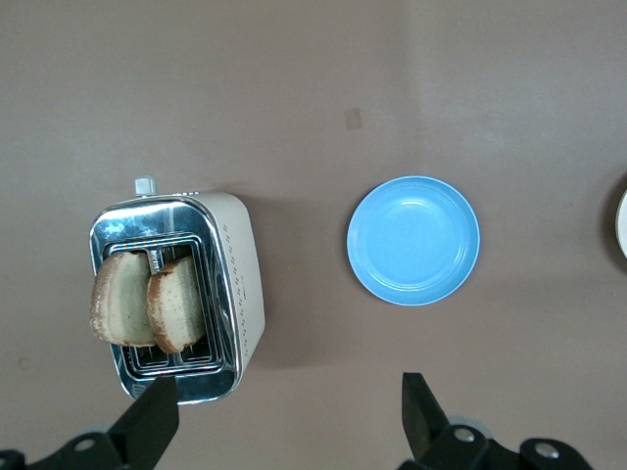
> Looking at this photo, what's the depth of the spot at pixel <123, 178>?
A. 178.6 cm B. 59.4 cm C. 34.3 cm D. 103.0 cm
B
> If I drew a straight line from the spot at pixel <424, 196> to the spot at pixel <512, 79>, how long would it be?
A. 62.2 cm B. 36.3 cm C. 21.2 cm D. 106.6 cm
C
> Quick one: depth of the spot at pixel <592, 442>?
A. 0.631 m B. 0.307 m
A
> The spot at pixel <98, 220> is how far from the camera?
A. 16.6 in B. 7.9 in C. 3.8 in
A
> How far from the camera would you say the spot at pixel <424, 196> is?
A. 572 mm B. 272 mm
A
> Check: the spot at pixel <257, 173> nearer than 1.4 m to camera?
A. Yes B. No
A
